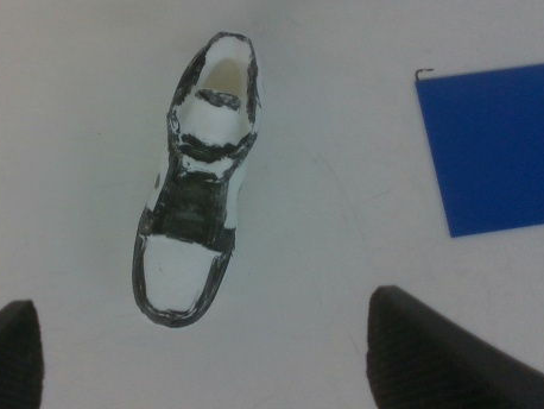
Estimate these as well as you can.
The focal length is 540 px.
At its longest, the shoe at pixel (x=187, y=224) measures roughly 15.4 centimetres.
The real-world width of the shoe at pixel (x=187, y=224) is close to 4.1 centimetres.
